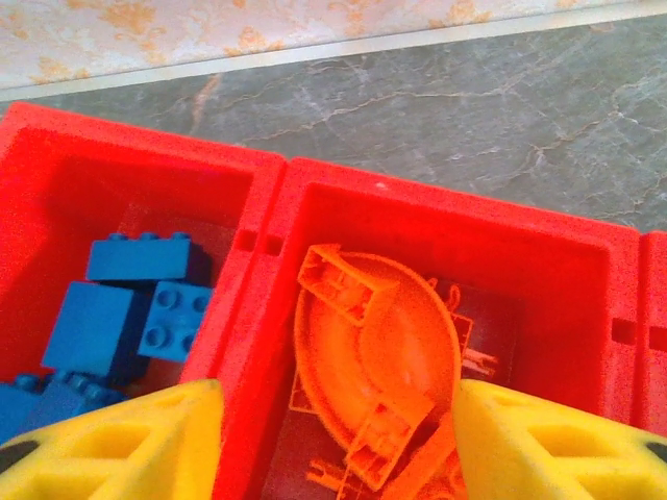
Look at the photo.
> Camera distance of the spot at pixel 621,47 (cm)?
24.5 cm
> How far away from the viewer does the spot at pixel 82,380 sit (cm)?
16.7 cm
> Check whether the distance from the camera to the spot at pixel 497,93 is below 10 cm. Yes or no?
no
